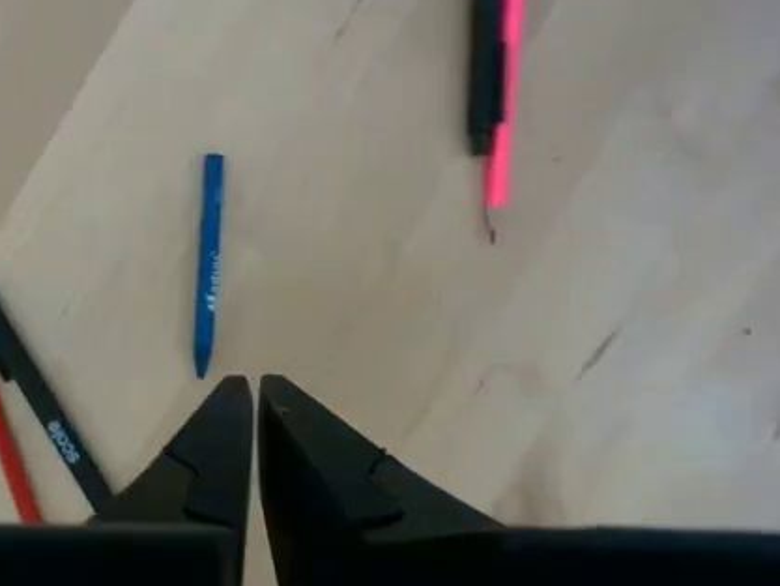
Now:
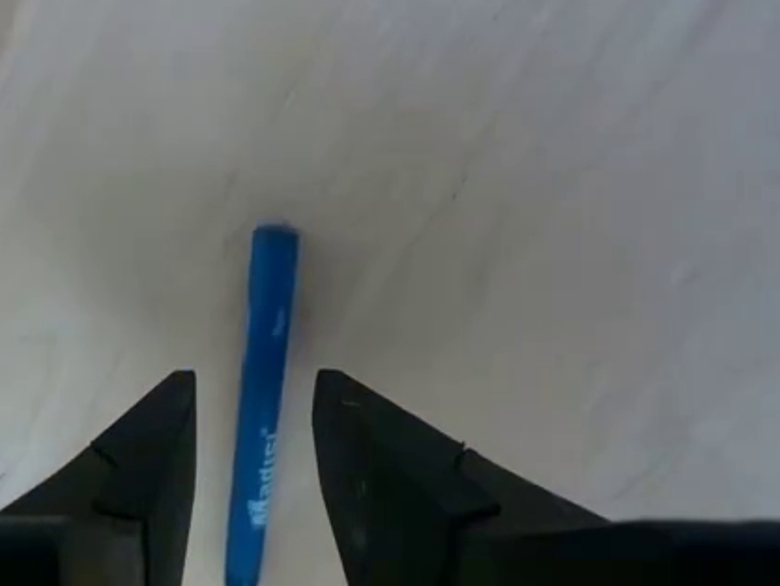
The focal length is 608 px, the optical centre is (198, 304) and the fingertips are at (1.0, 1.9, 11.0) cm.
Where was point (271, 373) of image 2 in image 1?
[214, 224]
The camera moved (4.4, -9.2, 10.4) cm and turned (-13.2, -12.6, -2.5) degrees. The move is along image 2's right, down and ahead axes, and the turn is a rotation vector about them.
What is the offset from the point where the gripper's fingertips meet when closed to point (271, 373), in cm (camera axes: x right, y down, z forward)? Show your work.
In image 1: (214, 224)
Lens distortion: small
Without the rotation = (214, 224) rotated by (13.2, 12.6, 2.5) degrees = (364, 73)
Parallax in y = 73 - 373 = -300 px
Pixels from centre = 73 - 304 = -231 px
Depth = (focal length * move down - pixels from centre * move ahead) / parallax = (608 * (-9.2) - (-231) * 10.4) / (-300) = (-5593.6 - (-2402.4)) / (-300) = -3191.2 / (-300) = 10.6 cm
Right of the camera = (x - centre x) * depth / focal length = (271 - 198) * 10.6 / 608 = 1.3 cm
Down from the camera = (y - centre y) * depth / focal length = (373 - 304) * 10.6 / 608 = 1.2 cm
From the fingertips = (right, down, depth) - fingertips = (1.3, 1.2, 10.6) - (1.0, 1.9, 11.0) = (0.3, -0.7, -0.4) cm
Between the fingers? yes
